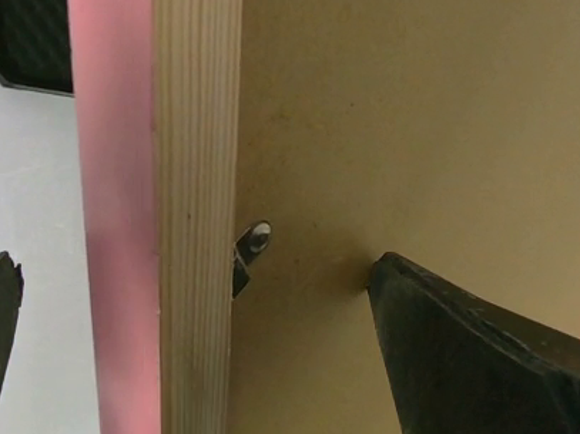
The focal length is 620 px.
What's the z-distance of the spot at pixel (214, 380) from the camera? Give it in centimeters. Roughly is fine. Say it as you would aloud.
twelve centimetres
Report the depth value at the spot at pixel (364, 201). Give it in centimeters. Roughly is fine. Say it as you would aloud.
fifteen centimetres
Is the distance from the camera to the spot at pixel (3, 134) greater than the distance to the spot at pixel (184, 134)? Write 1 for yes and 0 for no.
1
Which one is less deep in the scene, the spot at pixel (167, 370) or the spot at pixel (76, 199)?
the spot at pixel (167, 370)
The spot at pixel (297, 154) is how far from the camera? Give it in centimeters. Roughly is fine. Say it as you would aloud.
twelve centimetres
